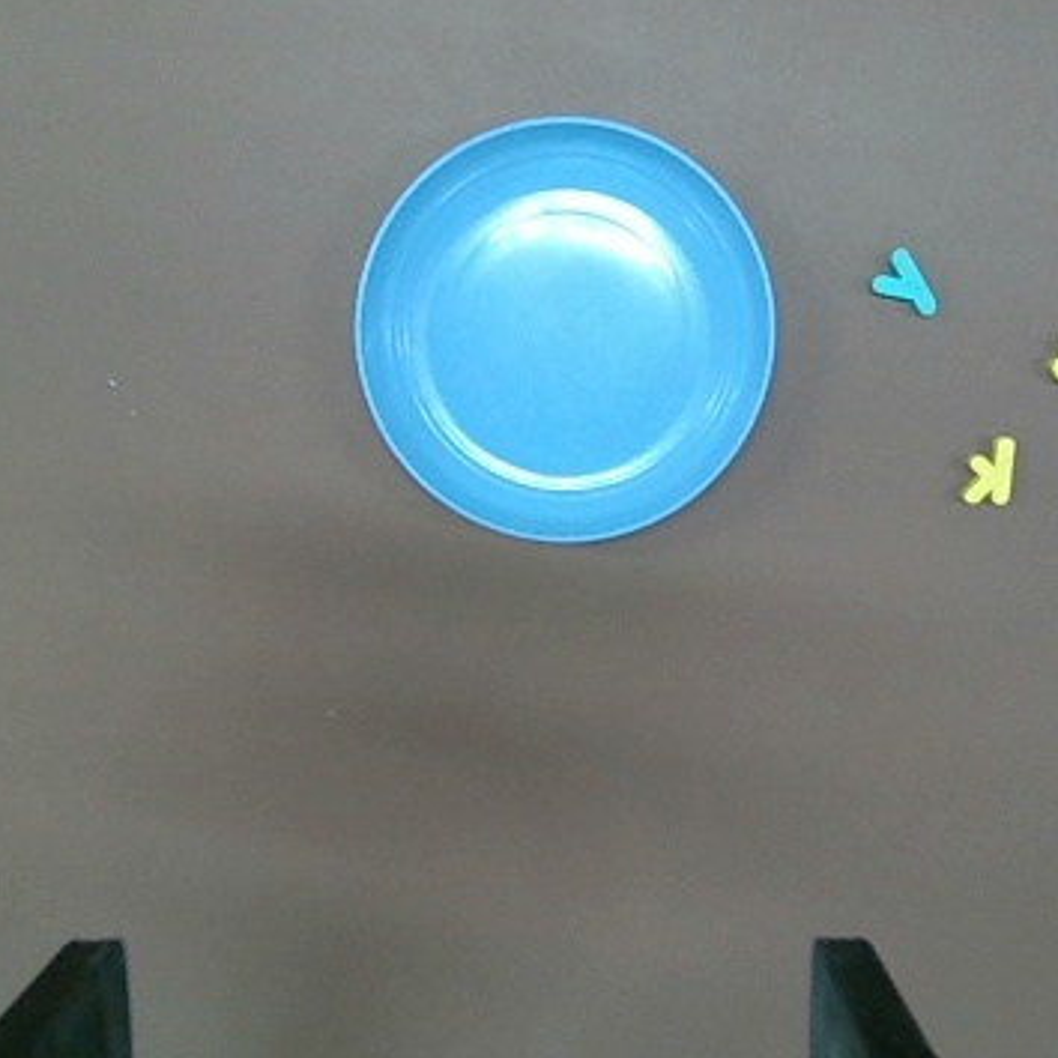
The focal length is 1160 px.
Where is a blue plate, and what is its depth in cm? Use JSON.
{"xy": [569, 312], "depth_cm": 55.9}
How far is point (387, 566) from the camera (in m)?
0.597
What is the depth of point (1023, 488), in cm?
57.3
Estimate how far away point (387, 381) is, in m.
0.559
